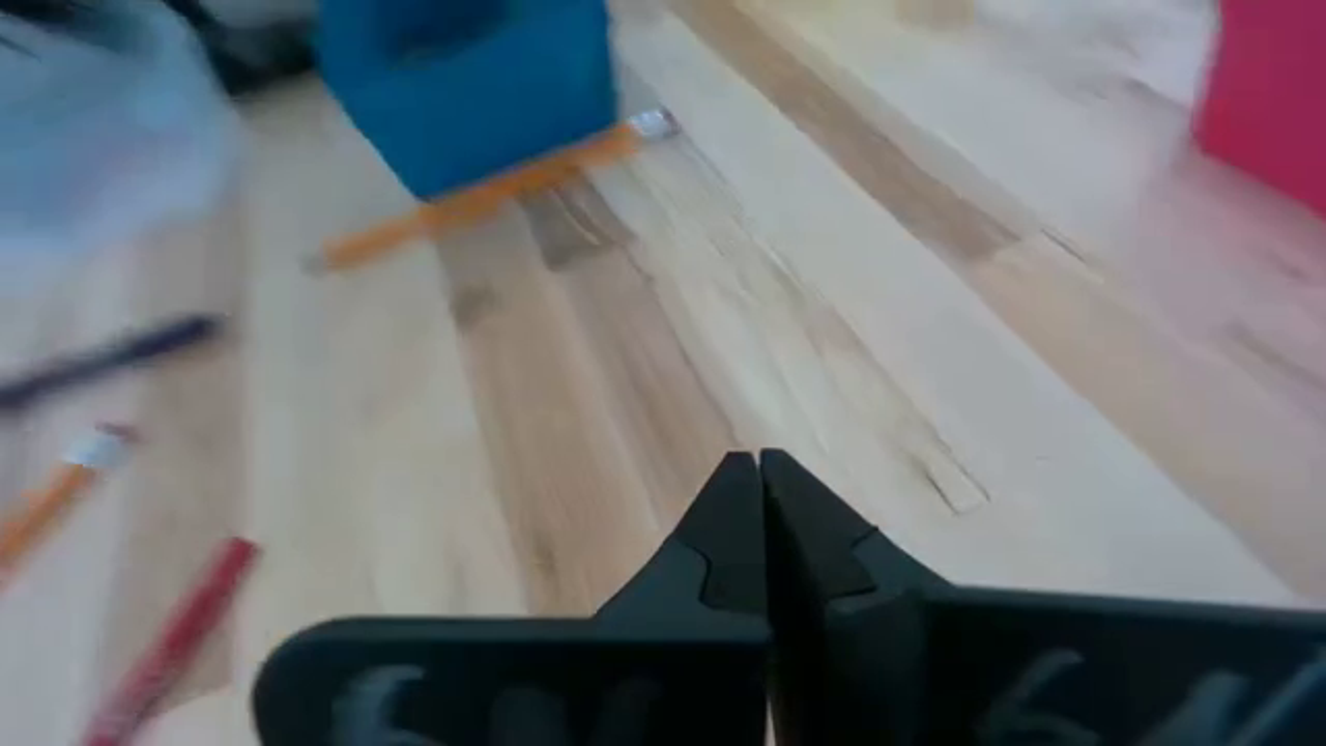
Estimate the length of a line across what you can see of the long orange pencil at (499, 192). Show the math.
Physical size ≈ 18.5 cm
Edge pixels: (316, 268), (672, 121)
Apparent size = sqrt((672 - 316)^2 + (268 - 121)^2) = 385 px
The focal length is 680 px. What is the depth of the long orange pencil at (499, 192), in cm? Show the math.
Depth = focal length * physical size / apparent size = 680 * 18.5 / 385 = 32.7 cm
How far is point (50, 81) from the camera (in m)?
0.399
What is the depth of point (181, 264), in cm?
33.6
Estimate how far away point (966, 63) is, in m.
0.324
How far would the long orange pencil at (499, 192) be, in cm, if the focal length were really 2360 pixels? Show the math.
Depth = focal length * physical size / apparent size = 2360 * 18.5 / 385 = 113.4 cm
